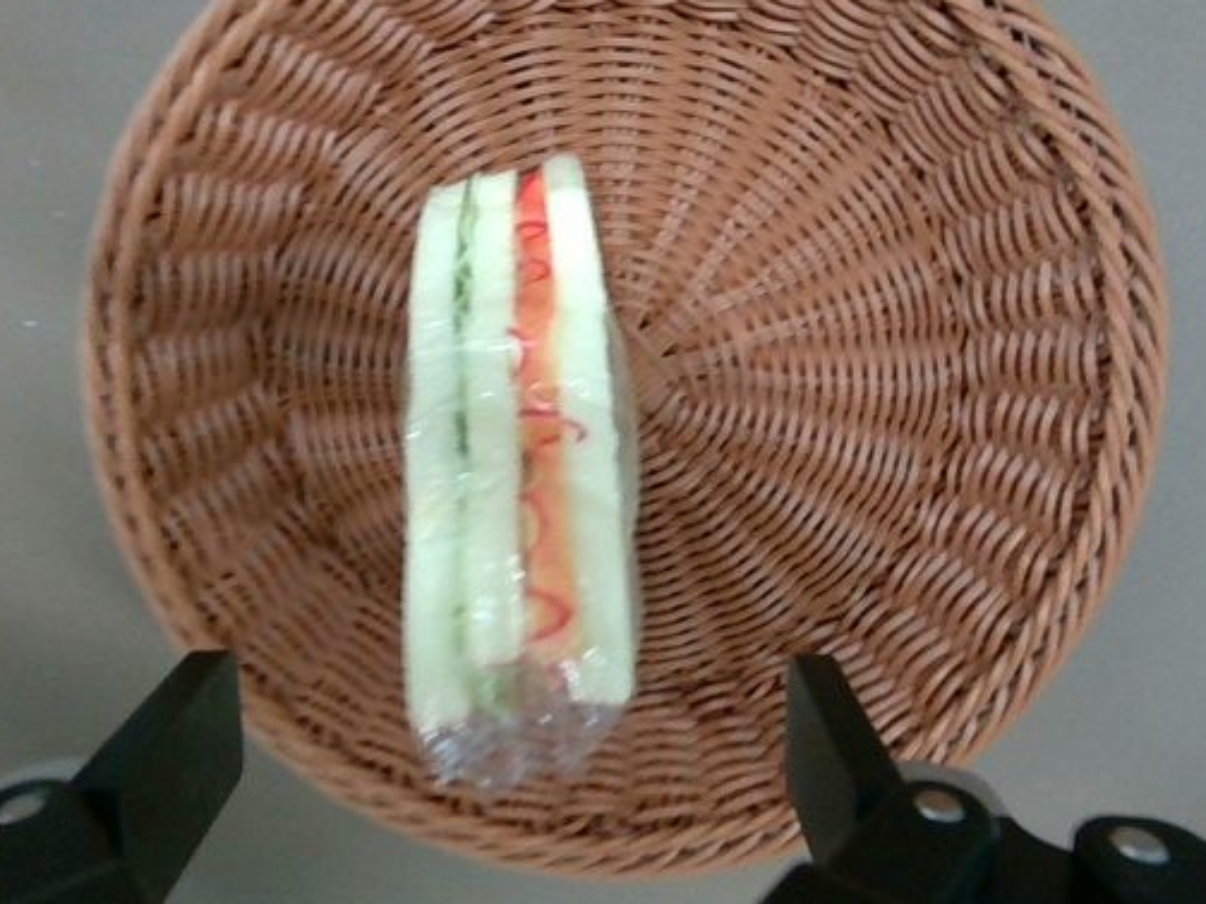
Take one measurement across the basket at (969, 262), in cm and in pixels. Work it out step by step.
True size ≈ 29.1 cm
Opposite edges: (141, 587), (1102, 100)
Apparent size = sqrt((1102 - 141)^2 + (587 - 100)^2) = 1077 px
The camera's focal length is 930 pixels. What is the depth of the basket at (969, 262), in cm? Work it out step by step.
Depth = focal length * true size / apparent size = 930 * 29.1 / 1077 = 25.1 cm
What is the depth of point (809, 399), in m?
0.289
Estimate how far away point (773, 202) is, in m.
0.279
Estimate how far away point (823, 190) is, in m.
0.277
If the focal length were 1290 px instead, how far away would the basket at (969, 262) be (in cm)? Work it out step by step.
Depth = focal length * true size / apparent size = 1290 * 29.1 / 1077 = 34.9 cm
